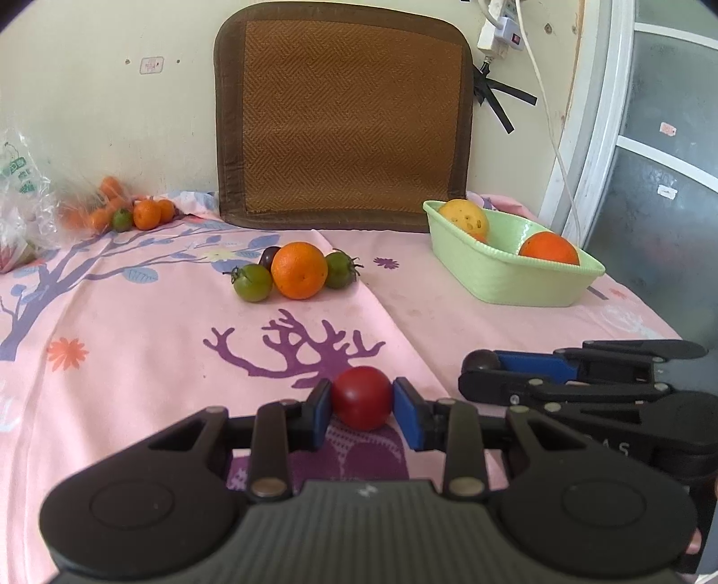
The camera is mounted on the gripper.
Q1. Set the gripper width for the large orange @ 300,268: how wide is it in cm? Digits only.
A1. 3.9

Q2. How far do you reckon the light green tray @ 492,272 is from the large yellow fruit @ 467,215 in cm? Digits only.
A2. 10.2

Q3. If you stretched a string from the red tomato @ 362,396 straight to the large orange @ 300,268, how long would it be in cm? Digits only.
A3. 11.3

